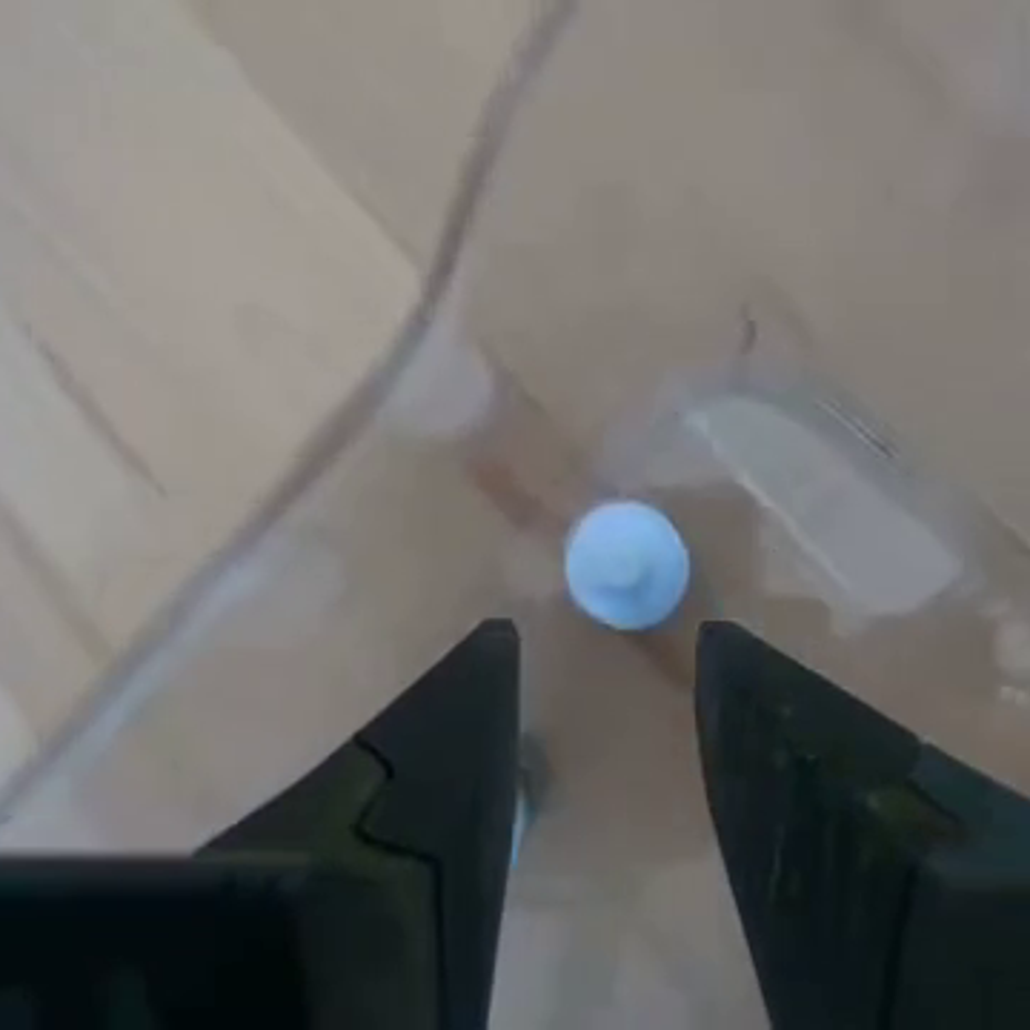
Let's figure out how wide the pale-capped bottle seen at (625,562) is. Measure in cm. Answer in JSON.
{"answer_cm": 2}
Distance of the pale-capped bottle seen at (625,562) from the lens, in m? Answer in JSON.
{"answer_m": 0.16}
